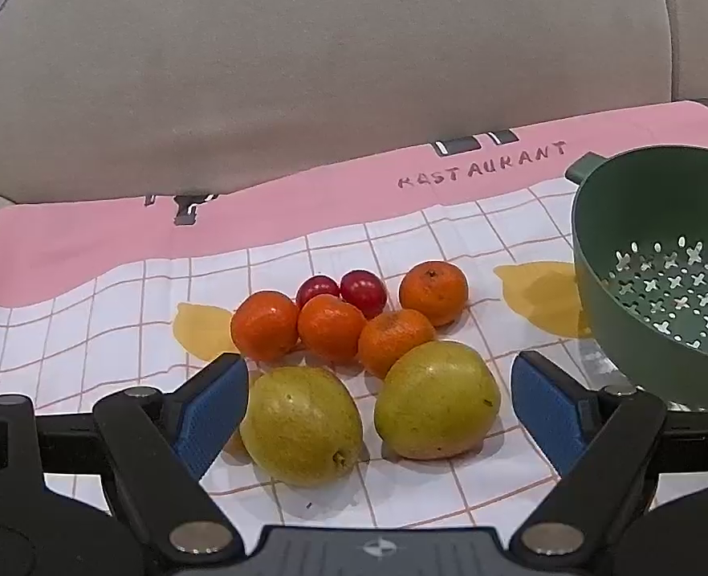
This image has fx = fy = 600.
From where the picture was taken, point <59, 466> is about 9.2 cm away.
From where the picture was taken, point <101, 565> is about 5.7 cm away.
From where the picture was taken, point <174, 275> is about 47.3 cm away.
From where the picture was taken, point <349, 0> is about 53.8 cm away.
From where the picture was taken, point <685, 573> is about 5.2 cm away.
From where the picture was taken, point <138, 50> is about 53.4 cm away.
